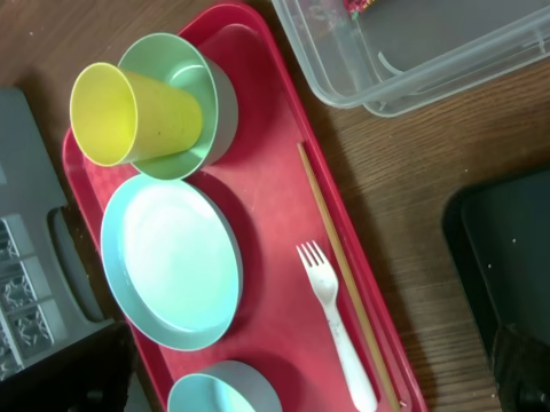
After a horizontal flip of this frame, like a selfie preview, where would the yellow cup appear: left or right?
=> Right.
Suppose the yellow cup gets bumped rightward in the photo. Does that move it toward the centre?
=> Yes.
